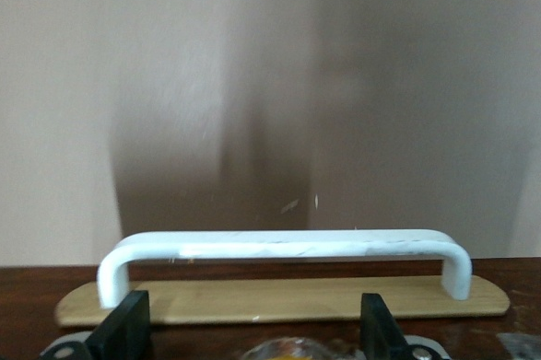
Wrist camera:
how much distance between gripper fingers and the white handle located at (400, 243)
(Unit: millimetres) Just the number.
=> 71
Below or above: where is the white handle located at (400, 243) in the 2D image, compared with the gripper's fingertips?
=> above
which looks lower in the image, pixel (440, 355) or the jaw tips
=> pixel (440, 355)
